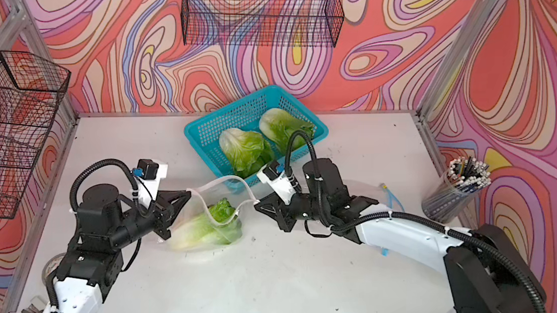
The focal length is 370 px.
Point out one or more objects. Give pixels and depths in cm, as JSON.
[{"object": "aluminium frame", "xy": [23, 11], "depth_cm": 93.7}]
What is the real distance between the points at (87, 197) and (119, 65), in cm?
63.6
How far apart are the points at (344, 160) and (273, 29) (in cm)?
44.0
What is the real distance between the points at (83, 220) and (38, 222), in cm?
56.3
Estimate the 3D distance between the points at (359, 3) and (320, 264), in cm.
68.5
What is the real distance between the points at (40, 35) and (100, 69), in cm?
18.0
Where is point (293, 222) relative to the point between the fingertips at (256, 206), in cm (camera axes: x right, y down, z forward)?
7.6, 2.4, -6.6
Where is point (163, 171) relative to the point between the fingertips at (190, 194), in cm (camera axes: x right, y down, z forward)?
-3.8, -5.2, -8.6
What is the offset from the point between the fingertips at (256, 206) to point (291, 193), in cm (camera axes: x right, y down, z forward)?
7.1, -4.0, -7.8
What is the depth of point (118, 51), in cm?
108.6
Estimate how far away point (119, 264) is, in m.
0.606
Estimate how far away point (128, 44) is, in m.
1.069
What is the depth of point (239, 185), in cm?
86.8
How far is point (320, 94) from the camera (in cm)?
121.3
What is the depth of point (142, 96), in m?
1.210
